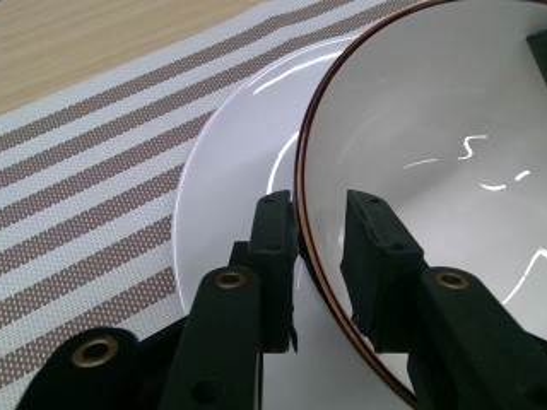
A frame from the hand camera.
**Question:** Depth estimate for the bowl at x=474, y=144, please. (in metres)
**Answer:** Looks like 0.138 metres.

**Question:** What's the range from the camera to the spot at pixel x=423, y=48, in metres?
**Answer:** Looks like 0.103 metres.

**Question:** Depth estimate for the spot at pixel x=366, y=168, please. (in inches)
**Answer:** It's about 5.2 inches away.

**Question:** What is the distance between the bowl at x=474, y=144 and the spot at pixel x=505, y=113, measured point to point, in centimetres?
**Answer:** Around 1.6 centimetres, point to point.

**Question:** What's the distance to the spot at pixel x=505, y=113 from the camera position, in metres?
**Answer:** The spot at pixel x=505, y=113 sits about 0.125 metres away.

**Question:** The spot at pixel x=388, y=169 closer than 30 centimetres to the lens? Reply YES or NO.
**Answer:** YES

